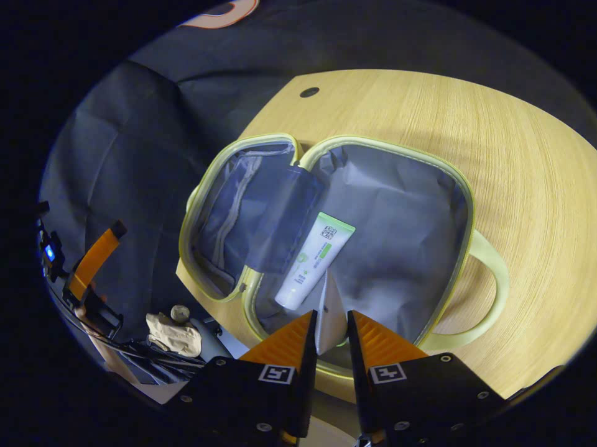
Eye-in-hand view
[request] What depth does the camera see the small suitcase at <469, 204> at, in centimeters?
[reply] 14.7 centimeters
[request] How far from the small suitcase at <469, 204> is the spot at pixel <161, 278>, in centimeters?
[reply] 119.1 centimeters
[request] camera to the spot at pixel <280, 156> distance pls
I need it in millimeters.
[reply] 325 millimeters
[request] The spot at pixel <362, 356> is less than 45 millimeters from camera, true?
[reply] no
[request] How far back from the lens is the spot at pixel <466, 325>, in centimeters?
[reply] 15.9 centimeters
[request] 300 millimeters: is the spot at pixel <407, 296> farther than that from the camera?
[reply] no
